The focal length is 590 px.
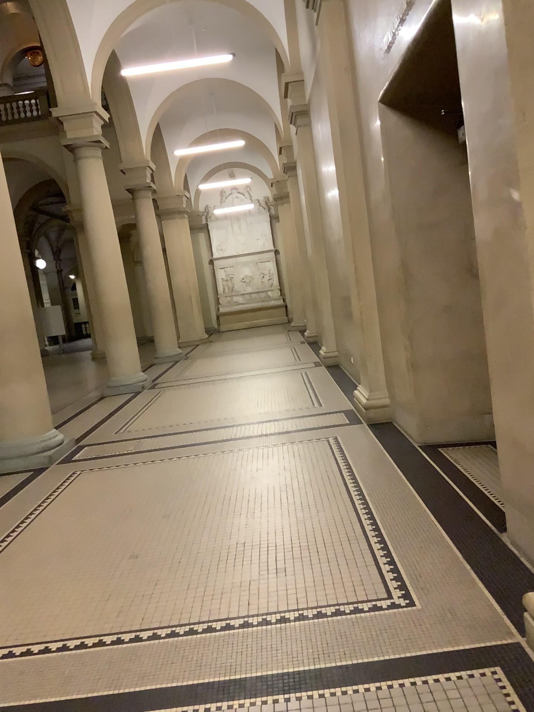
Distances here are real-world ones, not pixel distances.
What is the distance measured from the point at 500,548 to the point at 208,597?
143cm

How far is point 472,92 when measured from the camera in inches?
101

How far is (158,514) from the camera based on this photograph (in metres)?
3.98

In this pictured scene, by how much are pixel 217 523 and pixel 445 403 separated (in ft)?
7.00

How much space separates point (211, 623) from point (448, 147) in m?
3.66

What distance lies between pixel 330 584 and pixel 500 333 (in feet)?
4.61

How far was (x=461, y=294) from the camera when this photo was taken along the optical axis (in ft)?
15.3

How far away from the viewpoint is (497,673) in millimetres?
2037

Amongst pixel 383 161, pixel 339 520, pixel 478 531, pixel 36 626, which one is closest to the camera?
pixel 36 626

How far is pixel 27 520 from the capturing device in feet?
13.8

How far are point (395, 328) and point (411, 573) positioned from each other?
252 centimetres

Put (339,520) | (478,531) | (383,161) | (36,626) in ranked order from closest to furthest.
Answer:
1. (36,626)
2. (478,531)
3. (339,520)
4. (383,161)

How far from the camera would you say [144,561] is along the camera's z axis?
10.8 ft

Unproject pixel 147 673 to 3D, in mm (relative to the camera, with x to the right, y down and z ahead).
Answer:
(-457, 1255, 2287)

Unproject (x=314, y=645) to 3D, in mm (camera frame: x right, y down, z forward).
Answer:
(190, 1162, 2316)

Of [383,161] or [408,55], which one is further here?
[383,161]

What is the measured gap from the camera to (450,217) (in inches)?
179

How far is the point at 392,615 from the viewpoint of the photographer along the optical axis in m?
2.45

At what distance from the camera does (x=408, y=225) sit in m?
4.60

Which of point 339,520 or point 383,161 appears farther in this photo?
point 383,161

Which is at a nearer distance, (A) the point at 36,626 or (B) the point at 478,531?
(A) the point at 36,626

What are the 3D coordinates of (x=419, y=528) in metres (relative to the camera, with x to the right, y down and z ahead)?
(0.84, 0.98, 3.23)

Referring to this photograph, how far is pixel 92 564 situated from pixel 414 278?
3.08 metres
